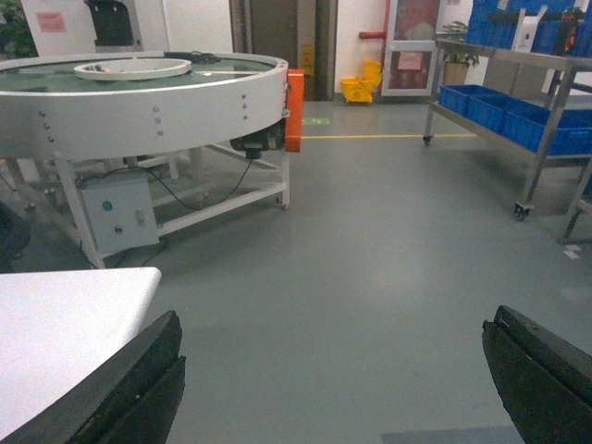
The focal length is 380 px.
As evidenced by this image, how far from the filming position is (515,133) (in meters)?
2.326

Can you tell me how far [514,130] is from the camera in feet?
7.657

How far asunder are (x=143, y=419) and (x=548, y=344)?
8.8 cm

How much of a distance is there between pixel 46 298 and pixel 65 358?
0.126 metres

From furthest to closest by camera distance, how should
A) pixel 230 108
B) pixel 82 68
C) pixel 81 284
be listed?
pixel 82 68
pixel 230 108
pixel 81 284

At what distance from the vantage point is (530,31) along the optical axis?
2.287 m

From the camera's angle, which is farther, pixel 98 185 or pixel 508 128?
pixel 508 128

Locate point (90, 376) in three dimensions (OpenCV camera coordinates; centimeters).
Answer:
(-4.4, 3.0, 7.6)

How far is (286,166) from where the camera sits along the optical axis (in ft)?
7.426

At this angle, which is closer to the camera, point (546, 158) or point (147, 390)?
point (147, 390)

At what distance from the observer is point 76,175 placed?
4.975 ft

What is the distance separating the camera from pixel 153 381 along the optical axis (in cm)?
8.2

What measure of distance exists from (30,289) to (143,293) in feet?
0.514

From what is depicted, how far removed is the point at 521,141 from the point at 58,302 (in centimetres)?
251.5

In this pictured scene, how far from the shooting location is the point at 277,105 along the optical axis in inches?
72.97

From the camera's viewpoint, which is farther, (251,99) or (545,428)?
(251,99)

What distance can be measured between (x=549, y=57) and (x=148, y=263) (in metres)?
2.333

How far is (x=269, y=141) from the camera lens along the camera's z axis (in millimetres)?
2009

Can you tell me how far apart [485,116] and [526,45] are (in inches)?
18.67

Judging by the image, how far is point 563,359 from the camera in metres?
0.077

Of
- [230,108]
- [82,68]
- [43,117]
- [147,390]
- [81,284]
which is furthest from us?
[82,68]

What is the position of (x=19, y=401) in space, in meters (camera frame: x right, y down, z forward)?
(-0.279, 0.167, 0.365)

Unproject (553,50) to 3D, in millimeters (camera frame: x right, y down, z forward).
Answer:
(1353, -990, 2040)
